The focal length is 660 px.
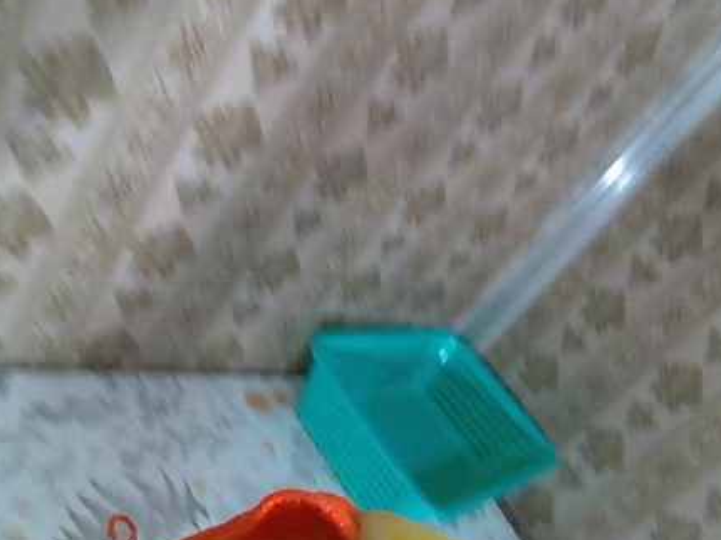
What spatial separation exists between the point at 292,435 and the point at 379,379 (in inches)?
7.91

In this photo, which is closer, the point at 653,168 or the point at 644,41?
the point at 644,41

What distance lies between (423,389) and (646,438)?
328 millimetres

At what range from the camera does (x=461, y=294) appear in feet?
3.21

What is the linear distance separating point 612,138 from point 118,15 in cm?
65.4

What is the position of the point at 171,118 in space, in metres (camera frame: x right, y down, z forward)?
(-0.152, -0.122, 0.531)

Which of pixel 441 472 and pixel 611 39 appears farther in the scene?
pixel 441 472

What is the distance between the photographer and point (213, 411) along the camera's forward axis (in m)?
0.73

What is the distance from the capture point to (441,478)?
881 mm

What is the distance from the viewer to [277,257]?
0.71 m

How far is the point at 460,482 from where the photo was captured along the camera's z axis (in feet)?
2.95

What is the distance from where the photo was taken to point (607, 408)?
2.938 feet

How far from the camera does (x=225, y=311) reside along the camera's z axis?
727mm

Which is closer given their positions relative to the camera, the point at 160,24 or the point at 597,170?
the point at 160,24

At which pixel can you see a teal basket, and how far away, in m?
(425, 426), 0.960 m

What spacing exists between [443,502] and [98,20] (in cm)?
65.0

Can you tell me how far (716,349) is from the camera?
2.680 feet

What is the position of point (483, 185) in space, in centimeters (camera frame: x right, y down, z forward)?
(15.0, -10.3, 81.1)
